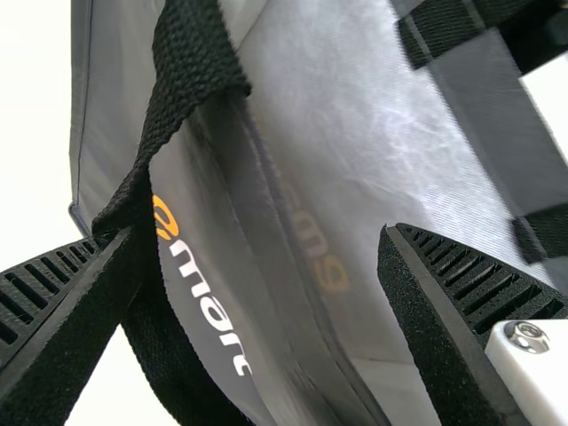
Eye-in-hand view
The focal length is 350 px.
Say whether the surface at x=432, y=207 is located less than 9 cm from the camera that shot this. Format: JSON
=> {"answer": false}
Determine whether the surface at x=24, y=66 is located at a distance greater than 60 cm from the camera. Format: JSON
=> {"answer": false}
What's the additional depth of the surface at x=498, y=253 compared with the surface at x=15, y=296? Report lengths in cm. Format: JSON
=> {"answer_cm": 12.0}
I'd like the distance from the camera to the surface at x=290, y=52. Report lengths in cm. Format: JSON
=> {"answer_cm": 24.6}
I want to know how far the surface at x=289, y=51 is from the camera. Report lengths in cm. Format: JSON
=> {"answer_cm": 24.5}
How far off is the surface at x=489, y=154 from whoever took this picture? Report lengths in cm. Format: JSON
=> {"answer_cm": 17.5}
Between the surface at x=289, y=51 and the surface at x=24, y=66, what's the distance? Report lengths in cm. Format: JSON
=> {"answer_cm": 37.4}
